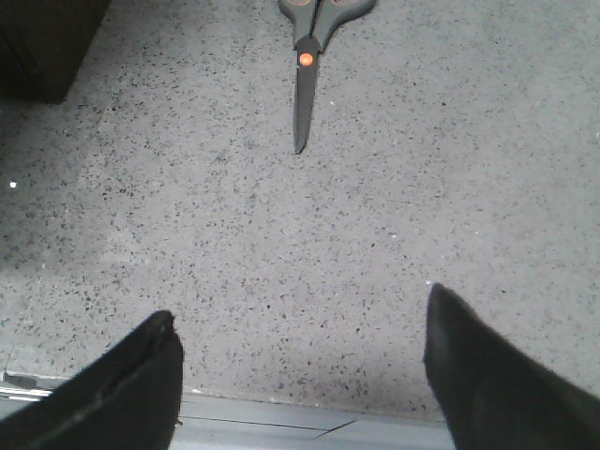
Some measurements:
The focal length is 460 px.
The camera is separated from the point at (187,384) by 23.8 centimeters.
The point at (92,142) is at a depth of 30.1 centimeters.
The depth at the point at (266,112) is 32.5 centimeters.
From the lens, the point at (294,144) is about 31.4 centimeters away.
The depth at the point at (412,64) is 35.9 centimeters.
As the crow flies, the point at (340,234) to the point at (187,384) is 12.1 centimeters.
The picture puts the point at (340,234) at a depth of 28.5 centimeters.
